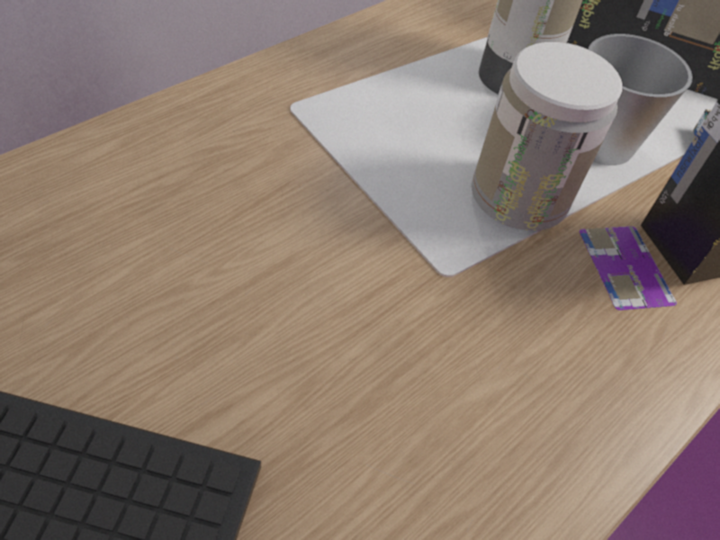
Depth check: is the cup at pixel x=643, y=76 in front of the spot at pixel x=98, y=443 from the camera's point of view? no
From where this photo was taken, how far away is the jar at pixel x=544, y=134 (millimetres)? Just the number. 501
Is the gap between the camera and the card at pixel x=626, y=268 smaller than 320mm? no
